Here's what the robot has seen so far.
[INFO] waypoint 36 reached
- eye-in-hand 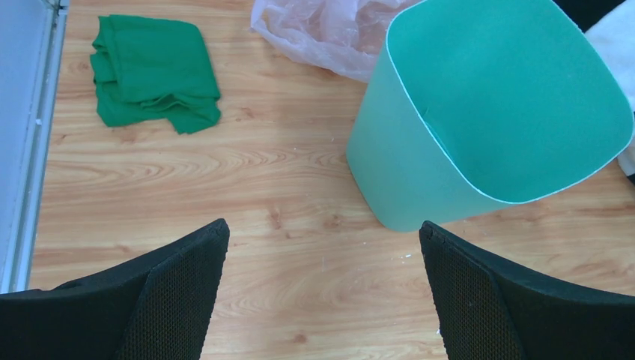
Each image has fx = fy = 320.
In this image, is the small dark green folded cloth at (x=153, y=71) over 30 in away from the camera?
No.
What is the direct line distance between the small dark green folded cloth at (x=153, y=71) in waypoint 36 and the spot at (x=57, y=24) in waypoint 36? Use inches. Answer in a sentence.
Between the small dark green folded cloth at (x=153, y=71) in waypoint 36 and the spot at (x=57, y=24) in waypoint 36, the distance is 9.1 in.
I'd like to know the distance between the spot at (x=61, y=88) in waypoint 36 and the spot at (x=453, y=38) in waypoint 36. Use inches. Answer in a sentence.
Going straight from the spot at (x=61, y=88) in waypoint 36 to the spot at (x=453, y=38) in waypoint 36 covers 22.5 in.
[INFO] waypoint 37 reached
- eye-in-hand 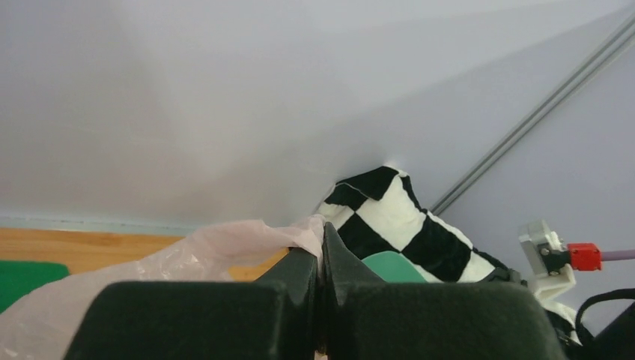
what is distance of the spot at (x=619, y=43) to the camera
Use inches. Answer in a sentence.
The distance from the camera to the spot at (x=619, y=43) is 27.4 in.
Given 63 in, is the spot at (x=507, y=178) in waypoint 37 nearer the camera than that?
Yes.
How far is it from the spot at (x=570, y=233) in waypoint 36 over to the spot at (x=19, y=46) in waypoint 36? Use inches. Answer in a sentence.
As the crow flies, the spot at (x=570, y=233) in waypoint 36 to the spot at (x=19, y=46) in waypoint 36 is 37.2 in.
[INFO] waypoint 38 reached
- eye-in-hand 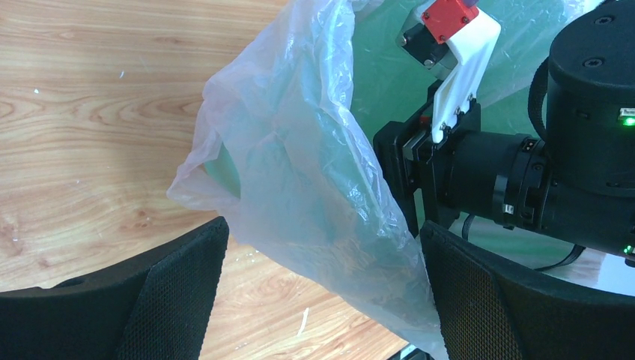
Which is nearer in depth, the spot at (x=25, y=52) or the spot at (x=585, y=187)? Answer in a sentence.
Of the spot at (x=25, y=52) and the spot at (x=585, y=187), the camera is closer to the spot at (x=585, y=187).
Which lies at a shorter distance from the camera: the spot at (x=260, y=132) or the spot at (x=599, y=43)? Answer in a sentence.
Of the spot at (x=260, y=132) and the spot at (x=599, y=43), the one in front from the camera's view is the spot at (x=599, y=43).
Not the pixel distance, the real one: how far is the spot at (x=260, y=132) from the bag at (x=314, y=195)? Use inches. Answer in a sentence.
The spot at (x=260, y=132) and the bag at (x=314, y=195) are 1.8 in apart.
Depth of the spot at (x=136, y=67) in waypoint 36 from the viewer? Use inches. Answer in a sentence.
The spot at (x=136, y=67) in waypoint 36 has a depth from the camera of 18.7 in.
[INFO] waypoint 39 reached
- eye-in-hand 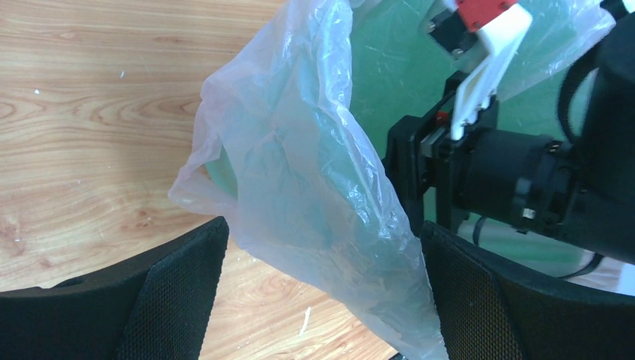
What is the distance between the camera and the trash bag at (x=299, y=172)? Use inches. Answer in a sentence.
Seen from the camera, the trash bag at (x=299, y=172) lies at a depth of 5.8 in.
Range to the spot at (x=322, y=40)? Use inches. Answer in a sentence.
Measured from the camera, the spot at (x=322, y=40) is 5.4 in away.
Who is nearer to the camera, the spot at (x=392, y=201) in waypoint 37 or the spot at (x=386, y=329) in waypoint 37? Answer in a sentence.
For the spot at (x=392, y=201) in waypoint 37 versus the spot at (x=386, y=329) in waypoint 37, closer to the camera is the spot at (x=386, y=329) in waypoint 37.
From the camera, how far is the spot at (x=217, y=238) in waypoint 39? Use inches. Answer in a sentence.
Relative to the camera, the spot at (x=217, y=238) in waypoint 39 sits at a depth of 5.3 in.
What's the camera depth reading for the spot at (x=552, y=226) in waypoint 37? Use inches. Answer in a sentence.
The spot at (x=552, y=226) in waypoint 37 appears at a camera distance of 31.0 in.
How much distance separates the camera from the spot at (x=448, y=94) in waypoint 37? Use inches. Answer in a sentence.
The image puts the spot at (x=448, y=94) in waypoint 37 at a depth of 27.9 in.
